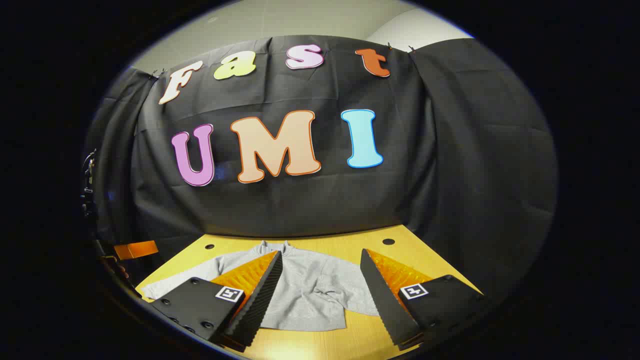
Estimate depth: the sweater at (305, 295). Reply in plain English.

It's roughly 342 mm from the lens.

Is the point at (184, 176) or is the point at (301, 267) the farther one from the camera? Reply in plain English.

The point at (184, 176) is the farther one.

Measure how far the sweater at (305, 295) and the point at (184, 176) are from each other. Reply in plain English.

Somewhere around 777 mm.

what depth is the point at (309, 119) at
Reply in plain English.

It's roughly 661 mm from the lens.

